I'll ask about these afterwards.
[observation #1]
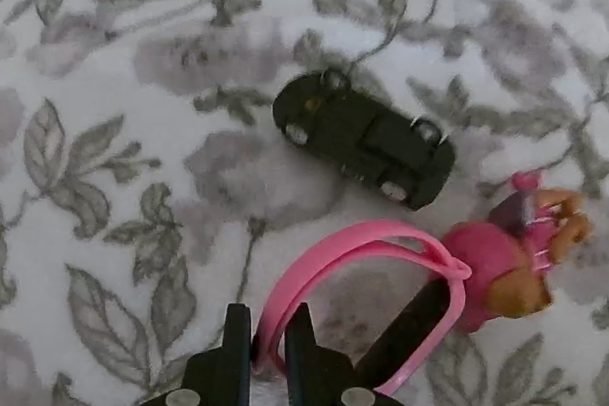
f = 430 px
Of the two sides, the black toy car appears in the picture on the right.
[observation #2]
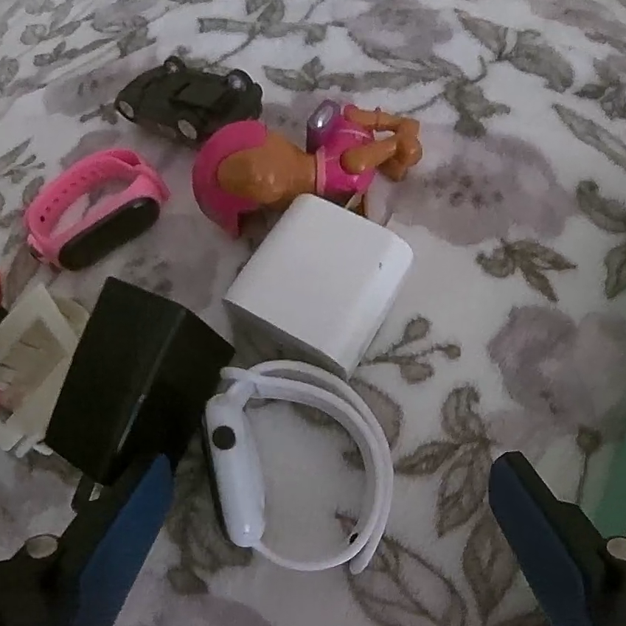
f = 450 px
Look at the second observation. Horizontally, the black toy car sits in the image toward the left.
